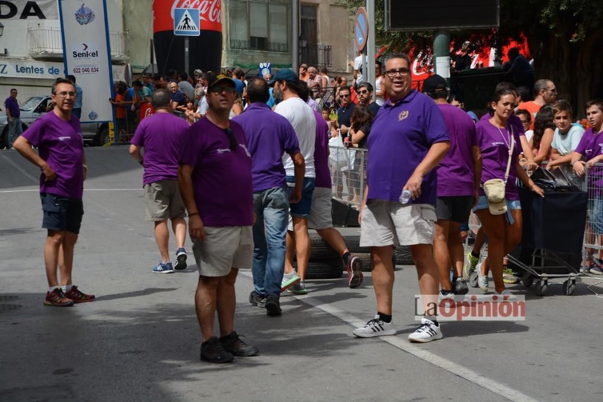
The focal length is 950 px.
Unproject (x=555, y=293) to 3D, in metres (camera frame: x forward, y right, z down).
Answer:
(9.38, 2.50, 0.91)

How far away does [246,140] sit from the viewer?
794 centimetres

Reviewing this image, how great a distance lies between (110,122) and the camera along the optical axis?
1051 inches

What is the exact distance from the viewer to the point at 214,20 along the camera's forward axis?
110 ft

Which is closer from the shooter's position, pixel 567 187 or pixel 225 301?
pixel 225 301

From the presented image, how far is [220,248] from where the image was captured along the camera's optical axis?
20.6ft

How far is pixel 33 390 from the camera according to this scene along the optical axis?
18.5 feet

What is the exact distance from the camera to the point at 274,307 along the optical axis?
25.7 ft

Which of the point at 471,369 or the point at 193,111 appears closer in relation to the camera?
the point at 471,369

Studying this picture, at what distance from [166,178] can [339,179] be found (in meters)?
5.02

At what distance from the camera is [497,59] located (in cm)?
2381

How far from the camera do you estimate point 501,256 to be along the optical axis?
28.0 ft

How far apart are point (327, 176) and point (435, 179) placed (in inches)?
102

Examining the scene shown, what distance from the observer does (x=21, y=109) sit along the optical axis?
105 ft

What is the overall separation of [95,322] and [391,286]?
249 cm

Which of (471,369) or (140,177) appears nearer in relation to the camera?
(471,369)

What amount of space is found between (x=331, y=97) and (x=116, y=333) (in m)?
19.2

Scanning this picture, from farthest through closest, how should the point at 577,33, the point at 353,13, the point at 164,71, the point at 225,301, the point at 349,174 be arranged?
the point at 164,71 > the point at 353,13 > the point at 577,33 > the point at 349,174 > the point at 225,301

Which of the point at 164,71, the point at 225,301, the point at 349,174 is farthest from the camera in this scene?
the point at 164,71

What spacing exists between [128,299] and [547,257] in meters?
4.04

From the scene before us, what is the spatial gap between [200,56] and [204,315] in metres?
27.1

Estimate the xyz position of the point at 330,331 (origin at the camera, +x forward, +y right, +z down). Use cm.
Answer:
(730, 22, 100)

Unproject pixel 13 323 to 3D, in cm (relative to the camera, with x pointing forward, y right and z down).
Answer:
(775, -234, 99)
